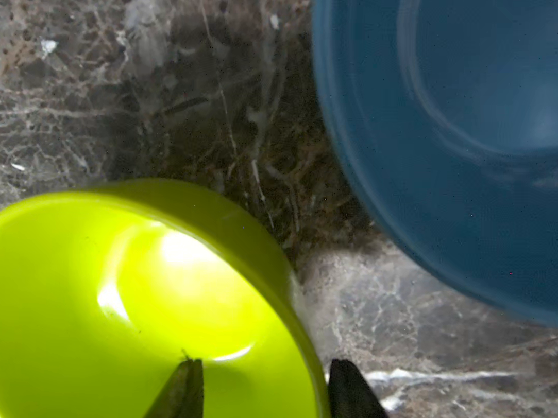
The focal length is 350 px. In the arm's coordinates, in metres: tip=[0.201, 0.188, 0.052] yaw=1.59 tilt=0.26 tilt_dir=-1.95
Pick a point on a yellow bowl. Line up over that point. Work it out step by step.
Yellow bowl: pixel (92, 313)
Spot straight below the gripper: (290, 273)
Offset right in the picture ≈ -0.071 m
Offset up in the picture ≈ -0.012 m
Picture right, in the arm's axes = (cos(yaw), sin(yaw)) = (cos(1.59), sin(1.59)) = (-0.019, 1.000)
Picture up, in the arm's axes = (-sin(yaw), cos(yaw)) = (-1.000, -0.019)
Move = offset right · picture right + offset up · picture up = -0.071 · (-0.019, 1.000) + (-0.012) · (-1.000, -0.019) = (0.013, -0.071) m
Goal = tip + move = (0.201, 0.188) + (0.013, -0.071) = (0.214, 0.117) m
Length of the move = √(0.013² + (-0.071)²) = 0.072 m
Lined up already (within 0.02 m)? 0.072 ≥ 0.02, so no
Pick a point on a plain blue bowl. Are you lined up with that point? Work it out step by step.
Plain blue bowl: pixel (547, 72)
Spot straight below the gripper: (290, 273)
Offset right in the picture ≈ 0.067 m
Offset up in the picture ≈ 0.072 m
Picture right, in the arm's axes = (cos(yaw), sin(yaw)) = (cos(1.59), sin(1.59)) = (-0.019, 1.000)
Picture up, in the arm's axes = (-sin(yaw), cos(yaw)) = (-1.000, -0.019)
Move = offset right · picture right + offset up · picture up = 0.067 · (-0.019, 1.000) + 0.072 · (-1.000, -0.019) = (-0.073, 0.066) m
Goal = tip + move = (0.201, 0.188) + (-0.073, 0.066) = (0.128, 0.254) m
Length of the move = √((-0.073)² + 0.066²) = 0.098 m
Lined up (within 0.02 m)? 0.098 ≥ 0.02, so no
